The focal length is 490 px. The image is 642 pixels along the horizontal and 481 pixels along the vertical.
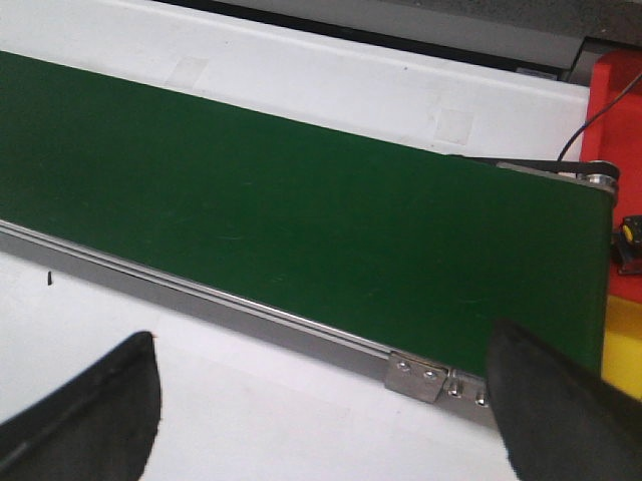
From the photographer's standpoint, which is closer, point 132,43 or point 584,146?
point 584,146

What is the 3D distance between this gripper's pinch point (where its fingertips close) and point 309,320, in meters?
0.177

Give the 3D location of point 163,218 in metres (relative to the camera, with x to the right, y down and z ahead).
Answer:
(-0.105, -0.007, 0.335)

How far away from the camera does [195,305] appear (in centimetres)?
36.6

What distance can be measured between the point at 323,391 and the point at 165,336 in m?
0.124

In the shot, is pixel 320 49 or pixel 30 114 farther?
pixel 320 49

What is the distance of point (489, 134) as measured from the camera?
44.9 cm

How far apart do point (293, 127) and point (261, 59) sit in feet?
0.613

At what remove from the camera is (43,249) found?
0.393m

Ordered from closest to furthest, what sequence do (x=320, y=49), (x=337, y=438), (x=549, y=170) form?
(x=337, y=438), (x=549, y=170), (x=320, y=49)

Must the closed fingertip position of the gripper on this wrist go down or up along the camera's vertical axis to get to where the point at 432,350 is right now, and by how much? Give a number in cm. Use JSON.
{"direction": "down", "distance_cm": 3.6}

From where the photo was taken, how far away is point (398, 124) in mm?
462

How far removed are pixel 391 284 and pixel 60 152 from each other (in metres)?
0.264

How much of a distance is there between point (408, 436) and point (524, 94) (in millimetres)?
333

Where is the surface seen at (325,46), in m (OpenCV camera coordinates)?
(0.008, -0.194, 0.527)

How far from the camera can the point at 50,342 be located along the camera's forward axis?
1.206ft

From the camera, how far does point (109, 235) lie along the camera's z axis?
0.331 meters

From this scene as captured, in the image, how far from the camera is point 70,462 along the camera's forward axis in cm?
7.7

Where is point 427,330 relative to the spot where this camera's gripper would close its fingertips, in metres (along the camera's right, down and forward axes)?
(0.060, 0.026, 0.168)

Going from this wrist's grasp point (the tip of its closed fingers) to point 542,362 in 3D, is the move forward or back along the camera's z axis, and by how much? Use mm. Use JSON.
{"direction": "back", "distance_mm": 25}

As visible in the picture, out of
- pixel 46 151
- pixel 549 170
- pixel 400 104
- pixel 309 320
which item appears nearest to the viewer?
pixel 309 320

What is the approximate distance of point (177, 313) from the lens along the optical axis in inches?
14.74

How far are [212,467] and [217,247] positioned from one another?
0.140 m

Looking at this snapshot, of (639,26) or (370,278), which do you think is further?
(639,26)

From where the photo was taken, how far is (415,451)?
0.315 m

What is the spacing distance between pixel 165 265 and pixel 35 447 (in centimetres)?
25.3

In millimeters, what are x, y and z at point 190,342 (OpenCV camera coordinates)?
(-93, 83, 361)
